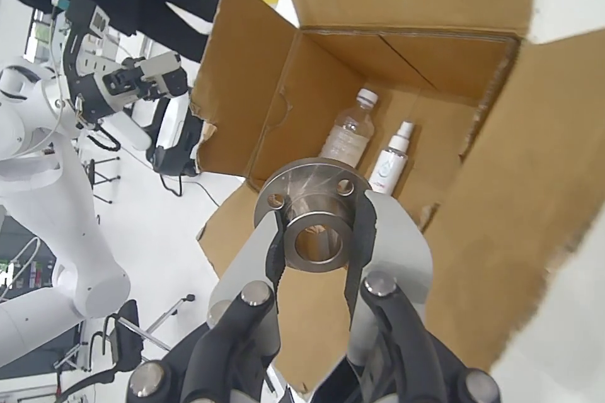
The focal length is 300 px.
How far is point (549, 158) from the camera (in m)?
0.159
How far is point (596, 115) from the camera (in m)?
0.140
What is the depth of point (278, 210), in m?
0.132
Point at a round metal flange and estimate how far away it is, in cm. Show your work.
Position in the image: (314, 194)
Edge pixels: (291, 266), (325, 158)
Apparent size = √((325 - 291)² + (266 - 158)²) = 113 px
Real size ≈ 5.0 cm
Depth = focal length × real size / apparent size = 300 × 5.0 / 113 = 13.3 cm
